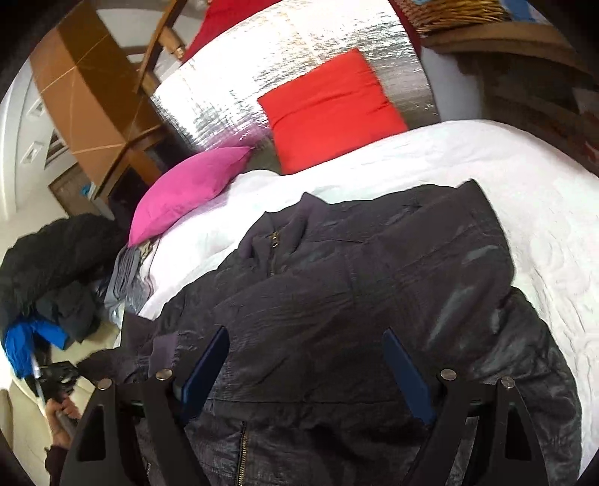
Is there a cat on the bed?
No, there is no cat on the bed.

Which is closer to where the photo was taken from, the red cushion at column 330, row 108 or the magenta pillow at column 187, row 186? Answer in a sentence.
Weighing the red cushion at column 330, row 108 against the magenta pillow at column 187, row 186 for camera distance, the nearer is the magenta pillow.

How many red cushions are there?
There is one red cushion.

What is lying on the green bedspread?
The bedspread is white, not green, and a dark jacket is lying on it.

